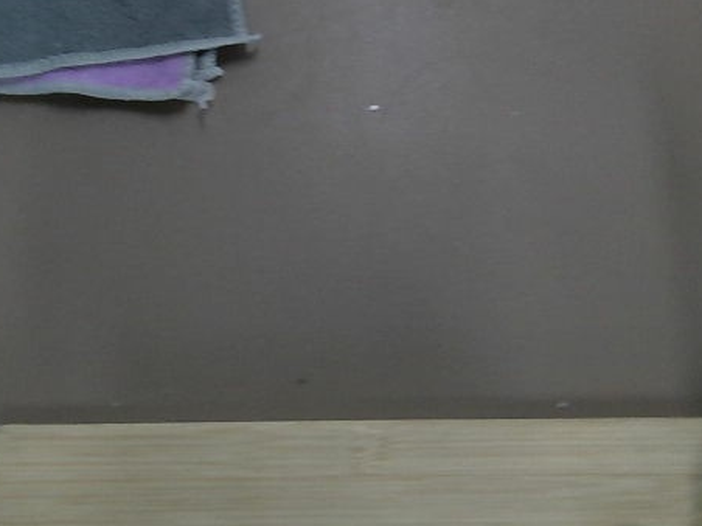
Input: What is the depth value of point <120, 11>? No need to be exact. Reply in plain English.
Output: The camera depth at point <120, 11> is 313 mm.
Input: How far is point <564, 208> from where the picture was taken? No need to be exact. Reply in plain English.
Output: The camera sees point <564, 208> at a depth of 317 mm.
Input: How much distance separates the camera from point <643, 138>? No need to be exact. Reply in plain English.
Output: Looking through the camera, point <643, 138> is about 326 mm away.
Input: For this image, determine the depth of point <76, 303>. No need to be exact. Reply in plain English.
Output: Seen from the camera, point <76, 303> lies at a depth of 296 mm.
